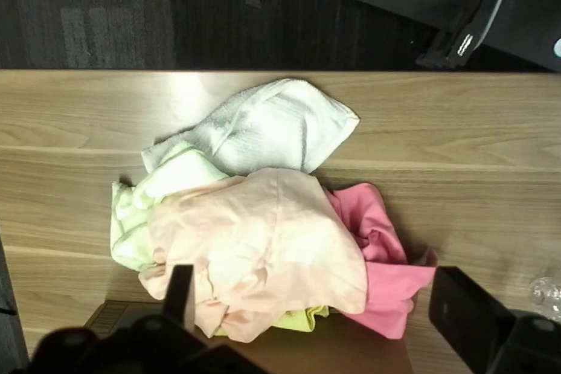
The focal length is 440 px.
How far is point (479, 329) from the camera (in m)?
0.130
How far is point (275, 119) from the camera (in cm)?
55.6
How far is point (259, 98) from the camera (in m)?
0.545
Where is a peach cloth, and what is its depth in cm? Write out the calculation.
Pixel: (254, 227)
Edges: (143, 284), (347, 231)
Span in the image = √((347 − 143)² + (284 − 231)²) = 211 px
Real span ≈ 27.0 cm
Distance from the camera = focal length × real span / span in the image = 440 × 27.0 / 211 = 56.3 cm
